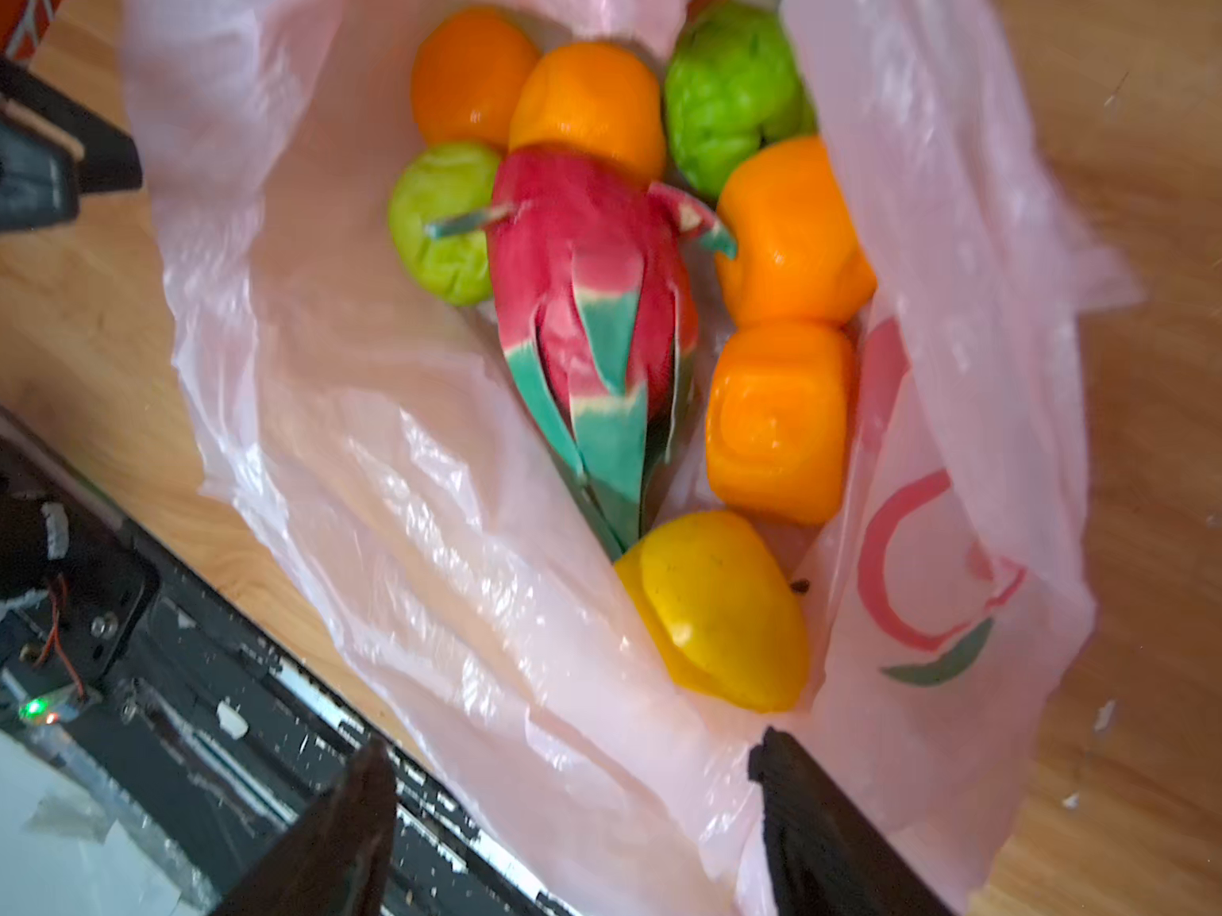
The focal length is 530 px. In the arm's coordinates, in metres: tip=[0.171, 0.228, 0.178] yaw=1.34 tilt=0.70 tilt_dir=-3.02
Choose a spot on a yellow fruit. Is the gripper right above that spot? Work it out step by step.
Yellow fruit: pixel (704, 583)
Where the gripper would land: (646, 668)
Offset right in the image ≈ 0.020 m
Offset up in the image ≈ 0.026 m
Image right, in the arm's axes = (cos(yaw), sin(yaw)) = (cos(1.34), sin(1.34)) = (0.229, 0.973)
Image up, in the arm's axes = (-sin(yaw), cos(yaw)) = (-0.973, 0.229)
Move = offset right · image right + offset up · image up = 0.020 · (0.229, 0.973) + 0.026 · (-0.973, 0.229) = (-0.021, 0.025) m
Target = tip + move = (0.171, 0.228) + (-0.021, 0.025) = (0.150, 0.253) m
Distance to move = √((-0.021)² + 0.025²) = 0.033 m
Lined up (within 0.02 m)? 0.033 ≥ 0.02, so no
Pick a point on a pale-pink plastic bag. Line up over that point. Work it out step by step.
Pale-pink plastic bag: pixel (371, 444)
Where the gripper would land: (646, 668)
Offset right in the image ≈ -0.094 m
Offset up in the image ≈ 0.072 m
Image right, in the arm's axes = (cos(yaw), sin(yaw)) = (cos(1.34), sin(1.34)) = (0.229, 0.973)
Image up, in the arm's axes = (-sin(yaw), cos(yaw)) = (-0.973, 0.229)
Move = offset right · image right + offset up · image up = -0.094 · (0.229, 0.973) + 0.072 · (-0.973, 0.229) = (-0.092, -0.075) m
Target = tip + move = (0.171, 0.228) + (-0.092, -0.075) = (0.079, 0.153) m
Distance to move = √((-0.092)² + (-0.075)²) = 0.119 m
Lined up already (within 0.02 m)? 0.119 ≥ 0.02, so no
